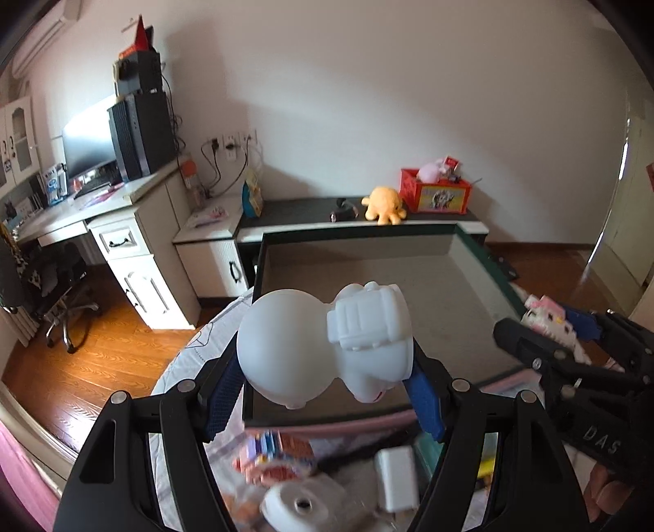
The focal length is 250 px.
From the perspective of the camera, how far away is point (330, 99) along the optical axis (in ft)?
3.226

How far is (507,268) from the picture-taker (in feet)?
4.536

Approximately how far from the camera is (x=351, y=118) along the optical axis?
3.429ft

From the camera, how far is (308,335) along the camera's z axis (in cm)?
9.2

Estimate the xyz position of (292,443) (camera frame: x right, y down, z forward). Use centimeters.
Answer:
(-1.9, 11.7, 14.0)

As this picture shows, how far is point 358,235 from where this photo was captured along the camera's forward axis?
331 mm

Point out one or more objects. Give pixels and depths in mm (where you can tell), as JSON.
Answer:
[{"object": "yellow plush octopus", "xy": [385, 205], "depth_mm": 1030}, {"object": "office chair", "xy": [61, 295]}, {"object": "black computer tower", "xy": [141, 131], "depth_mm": 697}, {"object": "monitor", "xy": [88, 141]}, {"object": "wooden floor", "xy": [106, 348]}, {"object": "white desk", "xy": [102, 221]}]

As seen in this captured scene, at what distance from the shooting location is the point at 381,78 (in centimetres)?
91.5

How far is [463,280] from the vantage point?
0.318 m

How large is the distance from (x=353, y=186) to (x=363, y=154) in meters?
0.182

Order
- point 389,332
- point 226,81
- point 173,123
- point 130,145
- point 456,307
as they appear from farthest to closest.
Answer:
1. point 173,123
2. point 226,81
3. point 130,145
4. point 456,307
5. point 389,332

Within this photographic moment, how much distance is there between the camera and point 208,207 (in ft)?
3.709

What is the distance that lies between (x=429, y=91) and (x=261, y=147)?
2.965ft

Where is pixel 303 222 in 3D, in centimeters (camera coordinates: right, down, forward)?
(-7.4, -20.1, 107.6)

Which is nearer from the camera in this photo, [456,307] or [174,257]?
[456,307]

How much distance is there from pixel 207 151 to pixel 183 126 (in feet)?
0.652

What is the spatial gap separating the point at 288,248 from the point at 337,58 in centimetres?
107.8

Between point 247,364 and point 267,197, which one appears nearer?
point 247,364
